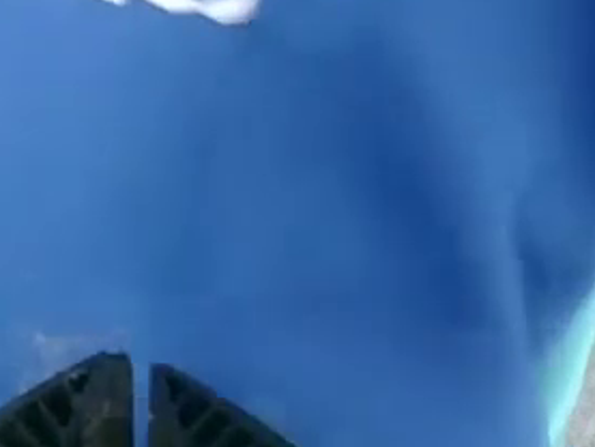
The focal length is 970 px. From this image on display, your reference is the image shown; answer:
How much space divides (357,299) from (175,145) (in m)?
0.042

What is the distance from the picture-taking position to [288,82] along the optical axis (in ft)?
0.529

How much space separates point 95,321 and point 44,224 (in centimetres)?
1.9

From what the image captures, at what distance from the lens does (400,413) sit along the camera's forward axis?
6.92 inches

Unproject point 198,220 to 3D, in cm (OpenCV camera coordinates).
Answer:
(-1.7, -0.1, 16.3)

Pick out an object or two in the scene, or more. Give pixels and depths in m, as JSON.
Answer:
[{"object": "folded blue shirt", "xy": [142, 140], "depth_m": 0.159}]

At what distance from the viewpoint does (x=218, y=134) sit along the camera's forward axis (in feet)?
0.527

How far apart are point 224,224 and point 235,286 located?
0.011m

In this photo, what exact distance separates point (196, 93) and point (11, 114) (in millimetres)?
31

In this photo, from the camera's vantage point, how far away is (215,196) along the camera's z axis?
163 millimetres

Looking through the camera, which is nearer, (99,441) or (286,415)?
(99,441)

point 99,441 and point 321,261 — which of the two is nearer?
point 99,441

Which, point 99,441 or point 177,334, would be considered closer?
point 99,441

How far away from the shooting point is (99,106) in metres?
0.157

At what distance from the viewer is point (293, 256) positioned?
167 mm

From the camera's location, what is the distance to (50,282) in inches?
6.32

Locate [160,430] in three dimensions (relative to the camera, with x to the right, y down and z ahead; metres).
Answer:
(-0.017, 0.026, 0.119)

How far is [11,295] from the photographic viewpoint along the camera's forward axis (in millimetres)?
160
